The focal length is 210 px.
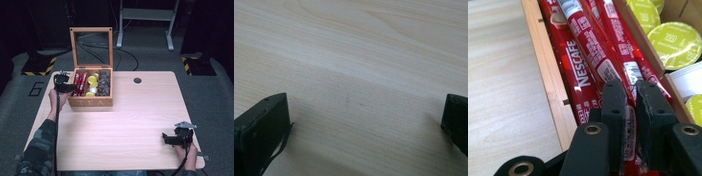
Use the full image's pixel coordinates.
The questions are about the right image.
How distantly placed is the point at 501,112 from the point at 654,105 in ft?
0.541

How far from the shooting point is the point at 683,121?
0.422ft

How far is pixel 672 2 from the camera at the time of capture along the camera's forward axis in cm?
21.2

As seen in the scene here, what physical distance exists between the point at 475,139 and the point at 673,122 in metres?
0.180

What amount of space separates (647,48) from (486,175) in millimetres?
166

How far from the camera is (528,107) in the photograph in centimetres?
21.0

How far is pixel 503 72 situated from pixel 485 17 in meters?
0.083

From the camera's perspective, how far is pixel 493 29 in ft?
0.837

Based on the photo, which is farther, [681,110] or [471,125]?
[471,125]

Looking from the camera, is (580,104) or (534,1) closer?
(580,104)

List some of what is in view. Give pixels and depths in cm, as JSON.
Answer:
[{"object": "red stick", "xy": [592, 52], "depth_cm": 13.7}, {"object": "white cup", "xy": [693, 76], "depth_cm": 16.4}]

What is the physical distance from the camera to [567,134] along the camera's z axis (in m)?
0.122

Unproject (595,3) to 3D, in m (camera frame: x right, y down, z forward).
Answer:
(0.009, -0.073, 0.179)

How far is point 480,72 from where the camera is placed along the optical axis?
22.8 centimetres

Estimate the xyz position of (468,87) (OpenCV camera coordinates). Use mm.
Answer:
(-114, -1, 220)

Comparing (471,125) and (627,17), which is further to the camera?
(471,125)

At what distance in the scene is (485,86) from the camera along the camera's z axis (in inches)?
8.70

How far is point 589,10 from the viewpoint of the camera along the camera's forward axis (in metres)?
0.172
